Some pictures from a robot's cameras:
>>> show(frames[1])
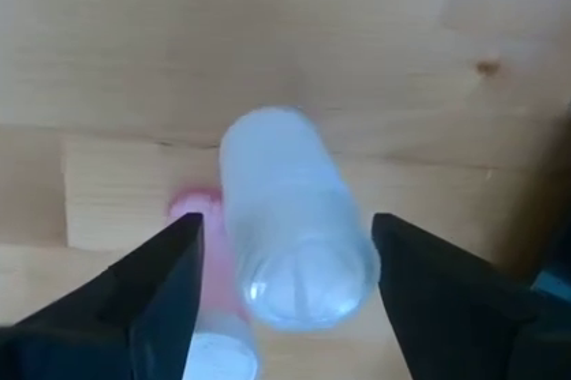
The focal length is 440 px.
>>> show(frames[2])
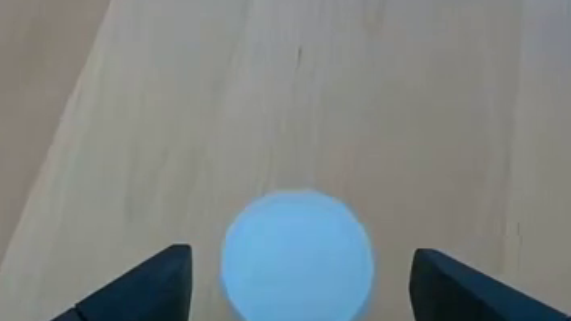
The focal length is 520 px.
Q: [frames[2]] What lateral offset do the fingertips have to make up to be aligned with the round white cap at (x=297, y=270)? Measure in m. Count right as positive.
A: -0.003
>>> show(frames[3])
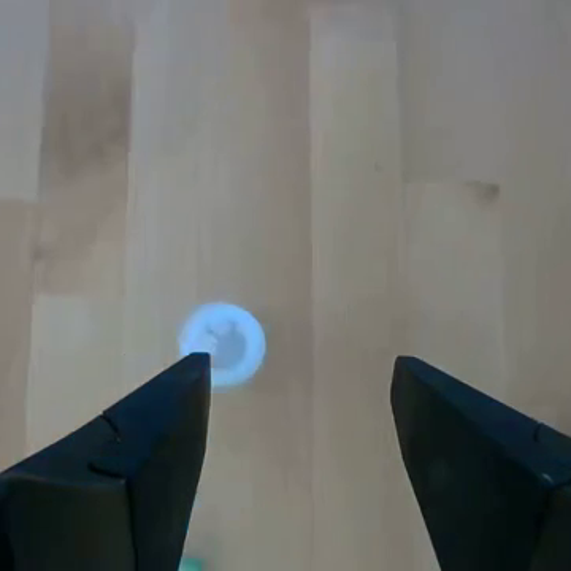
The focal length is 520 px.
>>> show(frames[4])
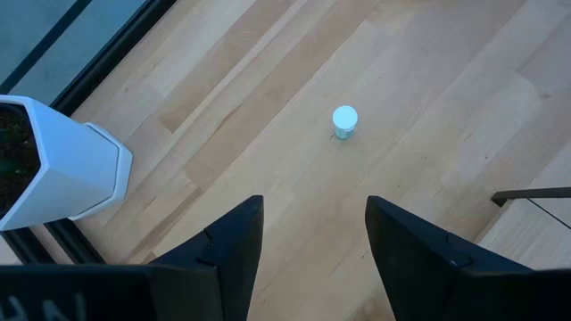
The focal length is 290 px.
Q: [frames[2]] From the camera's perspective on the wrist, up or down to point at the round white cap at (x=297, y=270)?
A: up
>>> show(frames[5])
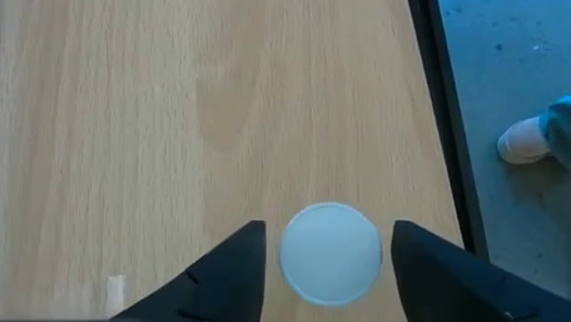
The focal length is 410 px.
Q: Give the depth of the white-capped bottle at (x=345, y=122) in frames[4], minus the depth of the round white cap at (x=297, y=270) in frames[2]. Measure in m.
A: 0.228
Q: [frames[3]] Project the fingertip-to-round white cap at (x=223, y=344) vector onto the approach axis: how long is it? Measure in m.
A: 0.131
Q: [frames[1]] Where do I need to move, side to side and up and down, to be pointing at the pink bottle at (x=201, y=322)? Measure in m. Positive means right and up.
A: (-0.022, -0.013)
